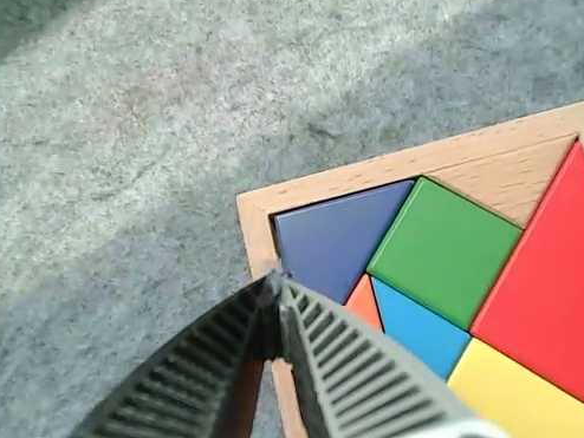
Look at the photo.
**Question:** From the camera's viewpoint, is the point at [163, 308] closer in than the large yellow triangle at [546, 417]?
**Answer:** no

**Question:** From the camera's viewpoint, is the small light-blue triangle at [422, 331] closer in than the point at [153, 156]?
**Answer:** yes

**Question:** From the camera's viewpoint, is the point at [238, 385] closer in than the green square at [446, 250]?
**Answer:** yes

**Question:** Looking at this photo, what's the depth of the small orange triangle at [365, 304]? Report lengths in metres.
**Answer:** 0.16 m from the camera.

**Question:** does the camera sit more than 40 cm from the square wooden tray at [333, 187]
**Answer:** no

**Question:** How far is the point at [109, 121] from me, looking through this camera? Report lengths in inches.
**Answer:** Depth: 8 in.

